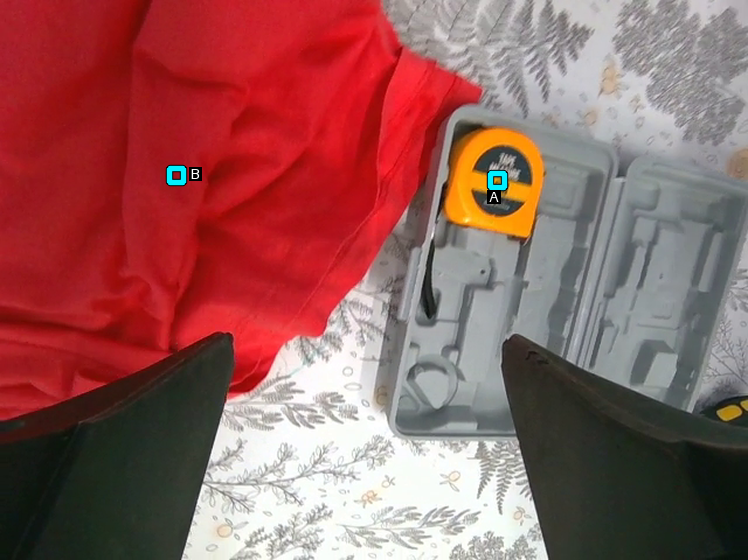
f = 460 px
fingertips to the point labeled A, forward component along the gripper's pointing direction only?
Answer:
Approximately 13.0 centimeters.
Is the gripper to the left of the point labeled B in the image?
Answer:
no
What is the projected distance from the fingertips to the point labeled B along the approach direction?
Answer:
8.2 centimeters forward.
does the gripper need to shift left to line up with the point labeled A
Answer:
no
